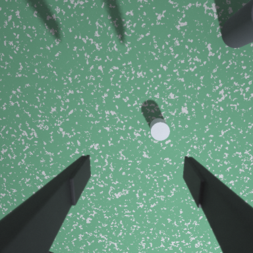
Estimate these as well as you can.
| the cap @ column 159, row 129 depth value | 21.4 cm |
| depth reading for the spot at column 199, row 11 | 20.5 cm |
| camera-to-spot at column 93, row 185 distance | 28.0 cm |
| depth diff the spot at column 40, row 140 - the spot at column 248, row 112 | 4.6 cm |
